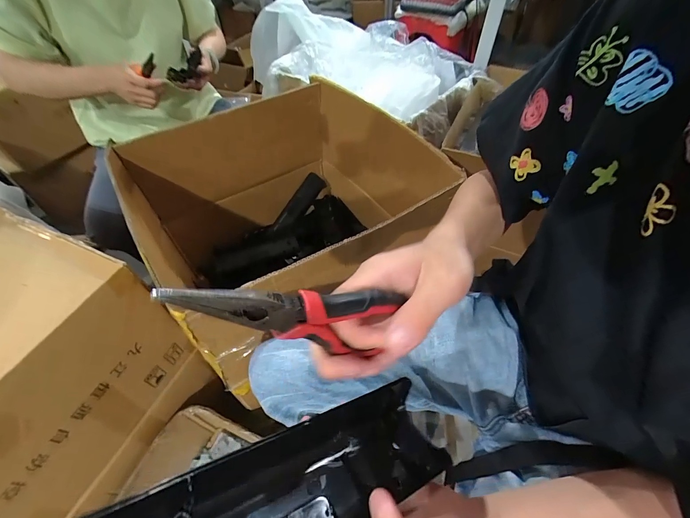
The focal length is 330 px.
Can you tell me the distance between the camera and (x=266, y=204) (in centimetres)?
106.3

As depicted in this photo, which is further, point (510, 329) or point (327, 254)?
point (327, 254)

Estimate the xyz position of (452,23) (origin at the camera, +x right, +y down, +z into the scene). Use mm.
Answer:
(395, -868, 1214)

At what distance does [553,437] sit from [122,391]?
607mm

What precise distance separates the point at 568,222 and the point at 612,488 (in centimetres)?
22.3

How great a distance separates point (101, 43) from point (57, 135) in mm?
547

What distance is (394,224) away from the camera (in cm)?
52.9

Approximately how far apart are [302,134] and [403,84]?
313 mm

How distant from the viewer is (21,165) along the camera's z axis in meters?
1.15

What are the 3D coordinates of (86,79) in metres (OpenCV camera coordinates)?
(-0.539, -0.373, 0.685)

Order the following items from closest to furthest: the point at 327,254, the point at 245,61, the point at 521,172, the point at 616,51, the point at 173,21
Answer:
the point at 616,51
the point at 521,172
the point at 327,254
the point at 173,21
the point at 245,61

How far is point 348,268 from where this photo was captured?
1.786 ft

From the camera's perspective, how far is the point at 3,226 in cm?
52.0

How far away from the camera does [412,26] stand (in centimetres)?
123.0

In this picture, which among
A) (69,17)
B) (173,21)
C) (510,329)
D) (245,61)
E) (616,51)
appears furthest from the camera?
(245,61)

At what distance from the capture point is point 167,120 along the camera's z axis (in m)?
0.93

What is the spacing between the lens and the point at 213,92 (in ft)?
3.43

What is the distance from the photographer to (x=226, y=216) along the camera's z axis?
1.00 metres

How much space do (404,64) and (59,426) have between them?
940 millimetres

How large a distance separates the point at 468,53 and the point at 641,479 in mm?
1476

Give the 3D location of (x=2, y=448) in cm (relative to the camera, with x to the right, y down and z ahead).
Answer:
(-40.8, 22.6, 39.2)

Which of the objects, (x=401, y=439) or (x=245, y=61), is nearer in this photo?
(x=401, y=439)
